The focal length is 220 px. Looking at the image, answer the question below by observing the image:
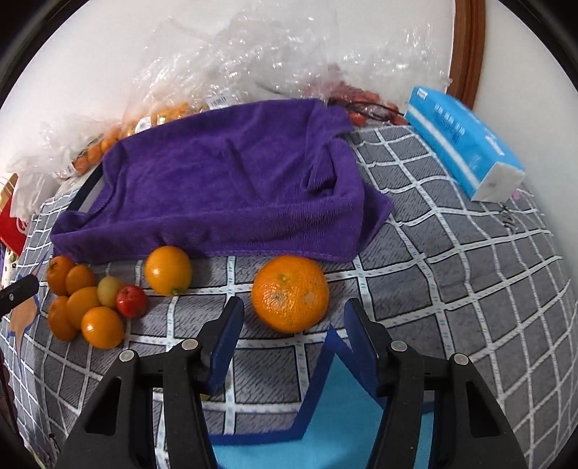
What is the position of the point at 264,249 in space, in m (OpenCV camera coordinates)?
(-0.019, 0.003, 0.144)

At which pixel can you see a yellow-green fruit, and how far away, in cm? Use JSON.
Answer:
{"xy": [108, 290], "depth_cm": 12.1}

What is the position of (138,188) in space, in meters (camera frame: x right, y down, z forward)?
(-0.182, -0.068, 0.210)

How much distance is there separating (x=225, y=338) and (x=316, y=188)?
121 millimetres

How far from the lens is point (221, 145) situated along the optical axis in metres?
0.227

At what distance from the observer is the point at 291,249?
0.141 m

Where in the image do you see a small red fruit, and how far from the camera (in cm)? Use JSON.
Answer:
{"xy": [131, 301], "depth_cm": 11.9}

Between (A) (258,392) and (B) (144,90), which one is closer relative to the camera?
(A) (258,392)

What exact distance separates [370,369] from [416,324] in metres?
0.060

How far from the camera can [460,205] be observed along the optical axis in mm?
158

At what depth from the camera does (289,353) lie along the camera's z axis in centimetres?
11.3

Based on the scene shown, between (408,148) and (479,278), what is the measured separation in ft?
0.521

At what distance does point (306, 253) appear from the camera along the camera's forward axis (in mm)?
141

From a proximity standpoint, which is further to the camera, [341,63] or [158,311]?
[341,63]

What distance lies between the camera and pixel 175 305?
133 mm

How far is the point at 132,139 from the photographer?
252 mm

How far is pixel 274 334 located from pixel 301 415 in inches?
1.94

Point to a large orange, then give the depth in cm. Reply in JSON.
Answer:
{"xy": [290, 294], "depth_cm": 10.3}

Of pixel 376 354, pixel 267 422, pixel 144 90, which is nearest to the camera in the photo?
pixel 376 354

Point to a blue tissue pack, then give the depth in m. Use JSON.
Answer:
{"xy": [466, 144], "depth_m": 0.150}

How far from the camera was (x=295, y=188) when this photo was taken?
181 millimetres

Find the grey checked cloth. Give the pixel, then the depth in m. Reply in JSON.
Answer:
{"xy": [452, 281], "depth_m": 0.119}

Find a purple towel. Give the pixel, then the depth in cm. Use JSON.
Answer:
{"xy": [224, 191], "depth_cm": 18.8}
